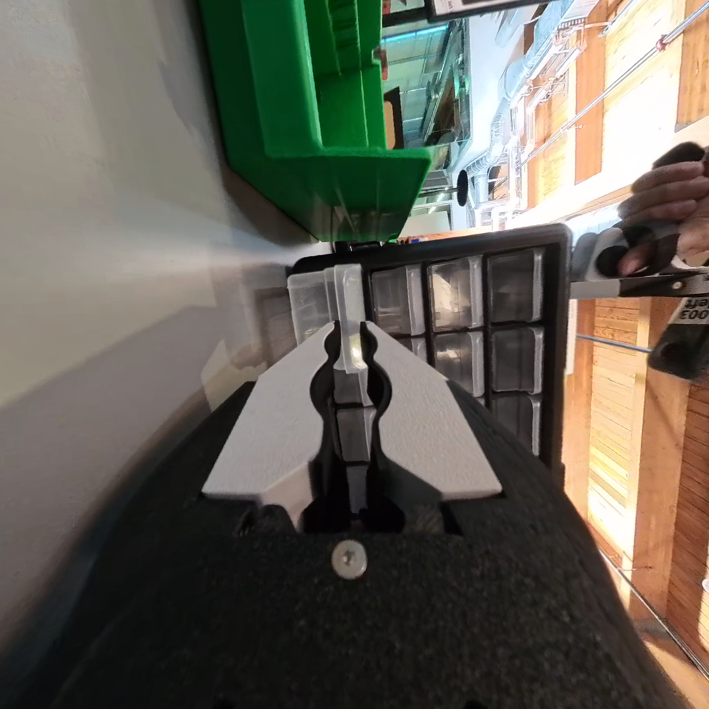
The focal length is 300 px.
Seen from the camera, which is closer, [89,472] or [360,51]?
[89,472]

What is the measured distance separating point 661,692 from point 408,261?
0.221 m

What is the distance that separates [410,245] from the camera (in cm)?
22.5

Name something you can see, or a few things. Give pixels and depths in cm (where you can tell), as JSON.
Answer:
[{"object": "green bin", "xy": [307, 115], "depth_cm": 12.9}, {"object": "corner clear drawer", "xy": [307, 303]}, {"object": "black cabinet", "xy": [558, 345], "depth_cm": 23.0}]

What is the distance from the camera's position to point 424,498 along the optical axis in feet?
0.214

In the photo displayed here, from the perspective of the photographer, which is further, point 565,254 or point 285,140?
point 565,254

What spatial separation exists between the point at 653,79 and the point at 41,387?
4.576m

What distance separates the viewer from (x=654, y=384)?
2782 mm

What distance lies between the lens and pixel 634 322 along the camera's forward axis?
10.791 ft

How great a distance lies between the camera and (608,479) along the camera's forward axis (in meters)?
3.856

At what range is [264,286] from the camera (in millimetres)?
189

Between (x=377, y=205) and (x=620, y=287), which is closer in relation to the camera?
(x=377, y=205)

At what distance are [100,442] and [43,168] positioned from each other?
0.063 meters

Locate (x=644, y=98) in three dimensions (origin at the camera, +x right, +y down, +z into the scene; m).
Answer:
(2.733, -2.417, 2.803)

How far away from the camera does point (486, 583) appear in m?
0.047

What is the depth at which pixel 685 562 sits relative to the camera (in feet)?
9.625

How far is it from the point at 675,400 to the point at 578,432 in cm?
157.9

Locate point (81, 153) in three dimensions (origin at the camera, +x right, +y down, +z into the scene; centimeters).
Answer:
(-6.8, -5.0, 7.5)
